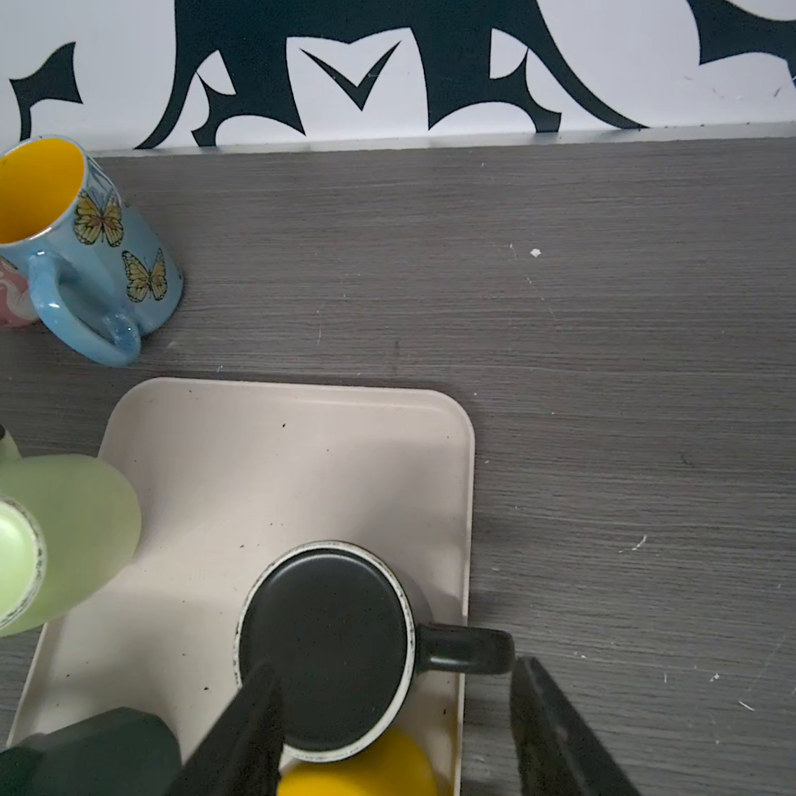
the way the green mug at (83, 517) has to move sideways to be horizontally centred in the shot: right.
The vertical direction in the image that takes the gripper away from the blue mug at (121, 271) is down.
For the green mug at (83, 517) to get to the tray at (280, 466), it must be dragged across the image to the right.
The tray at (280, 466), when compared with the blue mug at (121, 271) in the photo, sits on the right.
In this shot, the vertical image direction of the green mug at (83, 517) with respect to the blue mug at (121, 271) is down.
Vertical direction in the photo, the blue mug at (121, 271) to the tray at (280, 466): down.
